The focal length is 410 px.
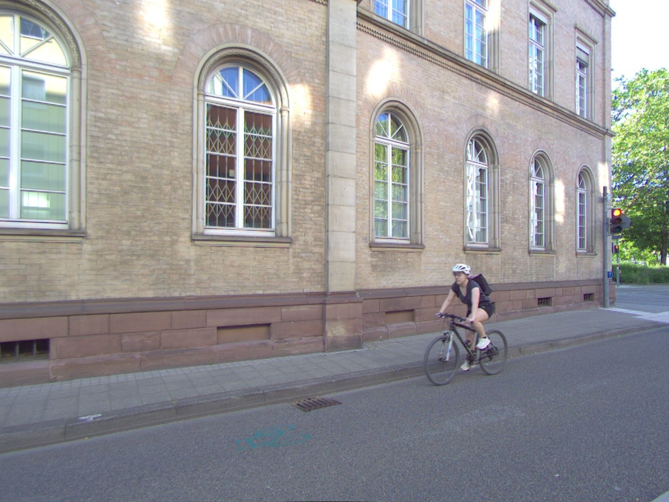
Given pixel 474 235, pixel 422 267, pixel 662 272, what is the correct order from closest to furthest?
1. pixel 422 267
2. pixel 474 235
3. pixel 662 272

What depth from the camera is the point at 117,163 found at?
5.47 m

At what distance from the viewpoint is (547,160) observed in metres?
12.5

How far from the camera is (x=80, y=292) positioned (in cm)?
524

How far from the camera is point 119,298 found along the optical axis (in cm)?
544

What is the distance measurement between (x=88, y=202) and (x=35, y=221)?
680 millimetres

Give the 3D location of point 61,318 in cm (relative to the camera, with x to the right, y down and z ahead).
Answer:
(-341, 81, 510)

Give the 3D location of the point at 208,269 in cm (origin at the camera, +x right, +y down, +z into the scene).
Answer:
(-185, 26, 601)

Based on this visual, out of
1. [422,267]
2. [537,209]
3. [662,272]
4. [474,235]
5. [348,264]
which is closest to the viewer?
[348,264]

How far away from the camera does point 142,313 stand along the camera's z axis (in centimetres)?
553

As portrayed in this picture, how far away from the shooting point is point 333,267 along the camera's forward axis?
6931 millimetres

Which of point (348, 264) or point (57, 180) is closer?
point (57, 180)

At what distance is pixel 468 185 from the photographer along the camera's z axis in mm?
10390

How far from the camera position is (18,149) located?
5.53 metres

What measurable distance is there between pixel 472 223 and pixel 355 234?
4146 mm

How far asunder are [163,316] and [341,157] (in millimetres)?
3733

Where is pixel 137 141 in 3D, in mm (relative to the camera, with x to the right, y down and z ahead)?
(-2695, -1444, 5606)

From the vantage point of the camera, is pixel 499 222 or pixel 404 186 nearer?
pixel 404 186

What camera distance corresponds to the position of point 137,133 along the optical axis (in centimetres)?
560

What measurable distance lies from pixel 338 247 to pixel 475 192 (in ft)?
18.1

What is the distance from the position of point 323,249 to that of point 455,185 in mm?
4255

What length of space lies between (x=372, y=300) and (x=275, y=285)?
2134 mm

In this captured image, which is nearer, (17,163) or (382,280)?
(17,163)
